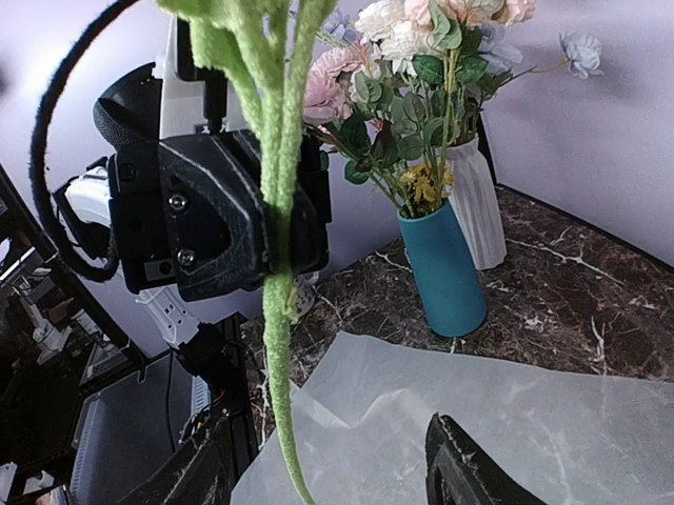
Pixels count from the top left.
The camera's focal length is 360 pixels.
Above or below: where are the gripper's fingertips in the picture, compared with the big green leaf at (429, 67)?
Below
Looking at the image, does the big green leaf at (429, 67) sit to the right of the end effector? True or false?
True
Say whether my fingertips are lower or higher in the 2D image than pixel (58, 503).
Higher
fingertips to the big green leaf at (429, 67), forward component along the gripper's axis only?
32.1 centimeters
